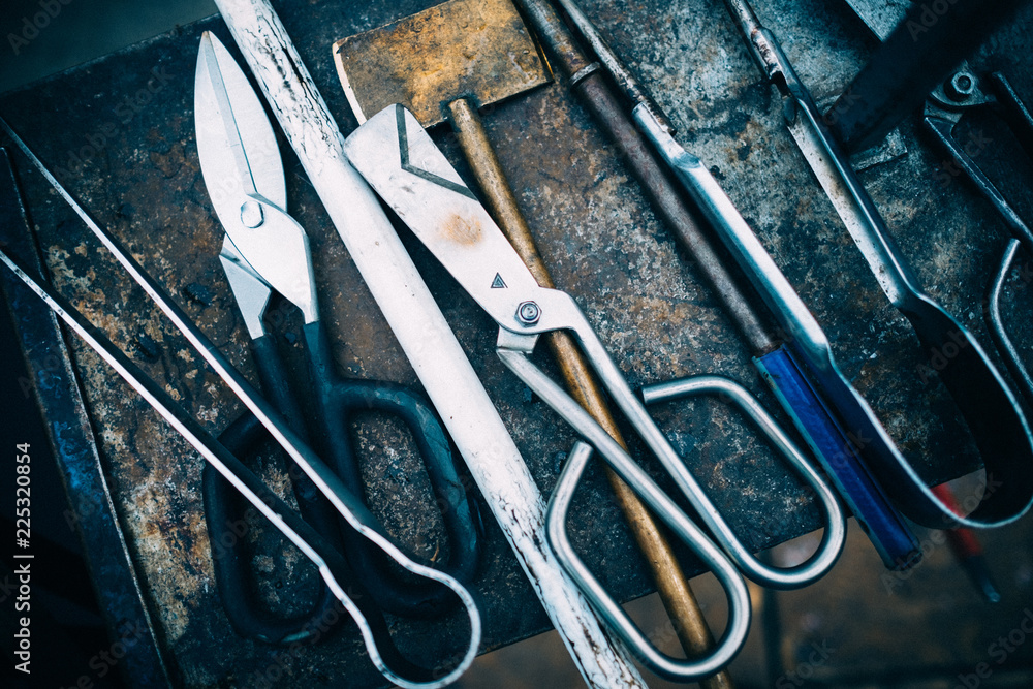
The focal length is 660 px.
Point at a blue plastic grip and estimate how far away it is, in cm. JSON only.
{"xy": [840, 459], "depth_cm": 26.1}
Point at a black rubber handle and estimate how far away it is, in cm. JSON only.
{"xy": [348, 468], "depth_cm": 28.1}
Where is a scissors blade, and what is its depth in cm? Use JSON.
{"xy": [248, 187], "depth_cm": 29.8}
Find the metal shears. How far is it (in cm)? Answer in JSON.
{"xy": [332, 397], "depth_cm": 28.3}
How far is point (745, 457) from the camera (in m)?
0.30
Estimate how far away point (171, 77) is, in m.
0.33
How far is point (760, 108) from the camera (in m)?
0.31
